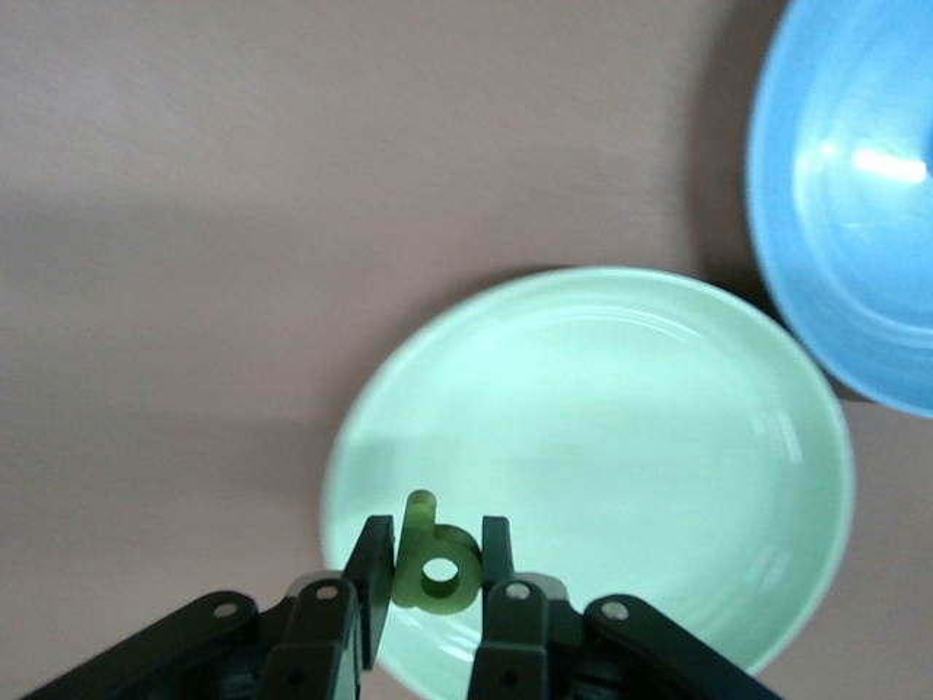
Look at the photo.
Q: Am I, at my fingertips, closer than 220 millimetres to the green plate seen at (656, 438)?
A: Yes
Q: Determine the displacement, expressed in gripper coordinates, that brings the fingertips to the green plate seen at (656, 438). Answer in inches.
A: Move the gripper 3.3 inches right, 0.9 inches up and 2.6 inches forward.
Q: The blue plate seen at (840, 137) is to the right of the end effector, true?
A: Yes
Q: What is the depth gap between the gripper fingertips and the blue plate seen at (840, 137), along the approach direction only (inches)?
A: Around 1.9 inches to go.
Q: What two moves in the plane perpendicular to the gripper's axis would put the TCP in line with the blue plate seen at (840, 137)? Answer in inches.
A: Aligning the claw with the blue plate seen at (840, 137) in the end effector's frame takes 5.6 inches right and 5.4 inches up.
